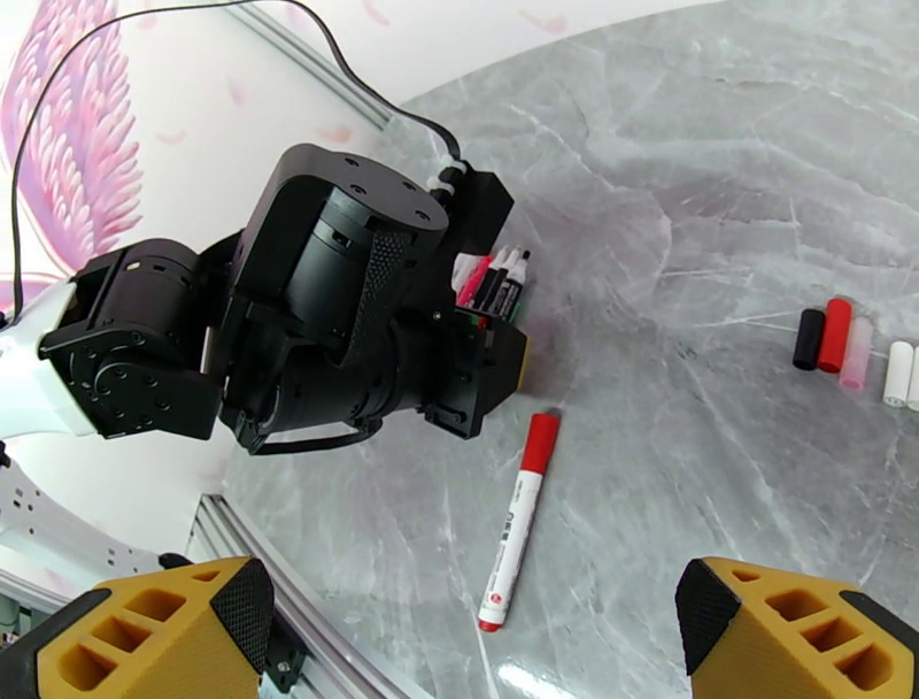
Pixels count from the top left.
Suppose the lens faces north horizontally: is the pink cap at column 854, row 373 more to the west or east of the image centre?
East
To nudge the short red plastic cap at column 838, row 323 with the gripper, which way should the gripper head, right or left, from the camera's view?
Right
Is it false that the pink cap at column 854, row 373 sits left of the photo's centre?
Yes
